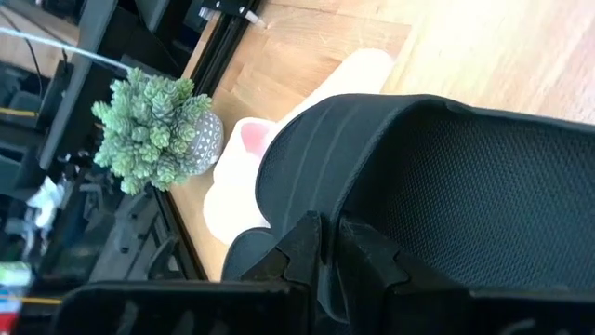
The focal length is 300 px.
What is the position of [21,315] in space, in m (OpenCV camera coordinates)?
(-1.574, 0.820, 1.690)

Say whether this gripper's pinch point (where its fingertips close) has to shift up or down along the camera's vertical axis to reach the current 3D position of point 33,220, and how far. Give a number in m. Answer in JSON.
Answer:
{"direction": "down", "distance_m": 0.261}

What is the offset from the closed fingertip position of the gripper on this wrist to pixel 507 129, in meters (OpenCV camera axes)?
(0.076, -0.036, 0.014)

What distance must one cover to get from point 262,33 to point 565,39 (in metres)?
0.367

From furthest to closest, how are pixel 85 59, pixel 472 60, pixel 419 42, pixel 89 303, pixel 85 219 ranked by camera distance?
pixel 85 219, pixel 85 59, pixel 419 42, pixel 472 60, pixel 89 303

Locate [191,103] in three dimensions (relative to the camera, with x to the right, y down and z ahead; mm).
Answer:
(-131, -80, 360)

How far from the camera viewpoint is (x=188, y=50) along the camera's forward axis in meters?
0.762

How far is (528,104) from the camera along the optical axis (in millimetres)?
147

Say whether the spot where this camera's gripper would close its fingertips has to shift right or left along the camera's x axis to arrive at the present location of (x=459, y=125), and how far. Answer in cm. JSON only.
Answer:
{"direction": "right", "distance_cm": 5.9}

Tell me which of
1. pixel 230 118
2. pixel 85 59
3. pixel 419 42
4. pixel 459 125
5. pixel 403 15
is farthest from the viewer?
pixel 85 59

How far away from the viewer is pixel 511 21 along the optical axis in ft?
0.536

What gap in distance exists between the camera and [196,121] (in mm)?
379

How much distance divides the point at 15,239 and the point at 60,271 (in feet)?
4.505

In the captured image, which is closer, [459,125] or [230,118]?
[459,125]

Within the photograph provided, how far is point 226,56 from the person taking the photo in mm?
481

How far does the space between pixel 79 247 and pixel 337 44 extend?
3519 mm

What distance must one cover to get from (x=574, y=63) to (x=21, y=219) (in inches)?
98.14

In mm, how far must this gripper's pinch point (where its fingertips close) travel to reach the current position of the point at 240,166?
180

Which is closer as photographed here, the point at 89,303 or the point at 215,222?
the point at 89,303

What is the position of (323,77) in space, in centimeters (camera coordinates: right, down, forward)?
(2.4, -9.8, 31.6)

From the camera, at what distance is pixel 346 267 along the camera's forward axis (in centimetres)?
8.6

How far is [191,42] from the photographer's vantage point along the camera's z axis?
757mm

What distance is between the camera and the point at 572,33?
144 millimetres

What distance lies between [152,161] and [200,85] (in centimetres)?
20.1

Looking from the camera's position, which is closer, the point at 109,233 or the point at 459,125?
the point at 459,125

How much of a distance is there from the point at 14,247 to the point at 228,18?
7.347 feet

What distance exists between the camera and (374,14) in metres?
0.291
